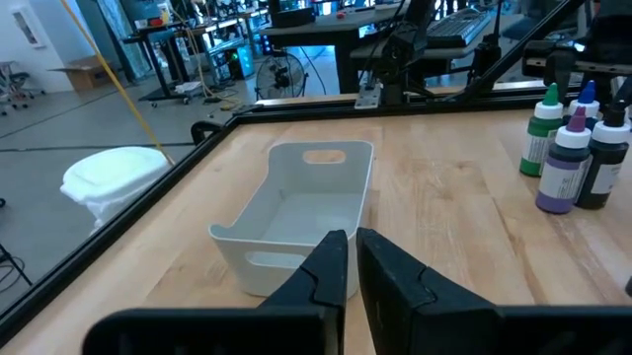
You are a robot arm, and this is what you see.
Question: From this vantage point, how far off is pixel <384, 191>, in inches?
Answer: approximately 18.2 in

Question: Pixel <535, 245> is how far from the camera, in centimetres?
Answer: approximately 33.5 cm

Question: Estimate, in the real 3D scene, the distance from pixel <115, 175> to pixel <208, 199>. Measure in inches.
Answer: approximately 37.1 in

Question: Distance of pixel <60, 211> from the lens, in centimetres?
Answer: approximately 222.7 cm

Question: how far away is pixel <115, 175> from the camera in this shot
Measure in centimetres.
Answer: approximately 122.9 cm

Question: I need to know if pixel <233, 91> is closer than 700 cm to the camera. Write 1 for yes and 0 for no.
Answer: 1

